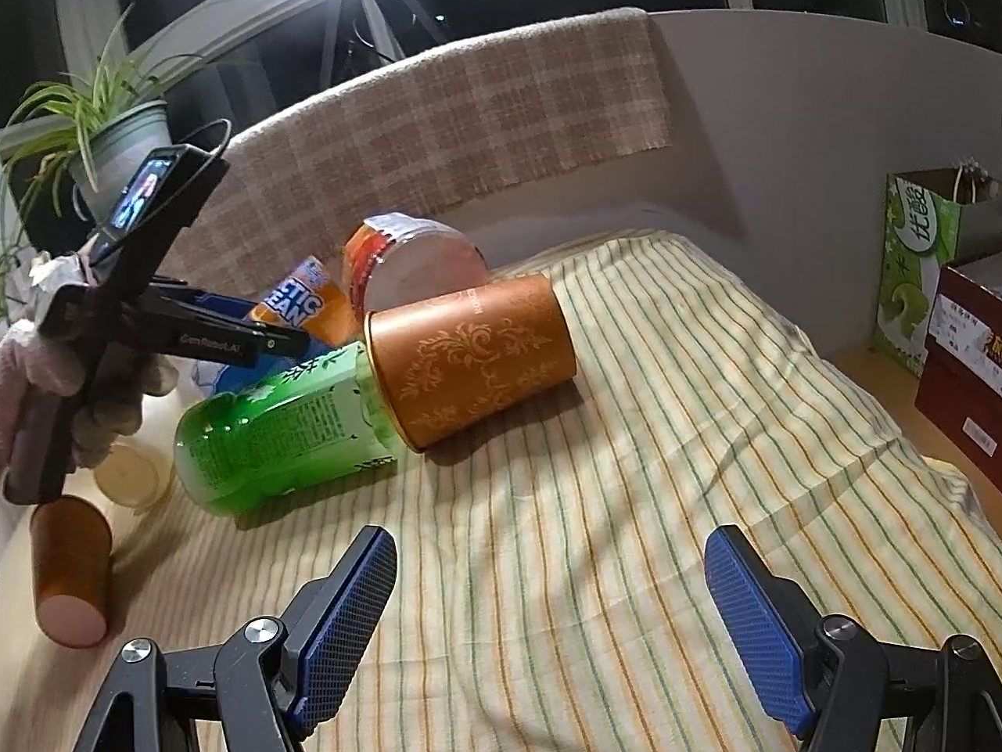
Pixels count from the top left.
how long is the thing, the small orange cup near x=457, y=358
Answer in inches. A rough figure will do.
I'd guess 3 in.
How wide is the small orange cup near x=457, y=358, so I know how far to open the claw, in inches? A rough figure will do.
It measures about 2 in.
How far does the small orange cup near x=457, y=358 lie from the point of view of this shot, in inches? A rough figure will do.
That's 8 in.
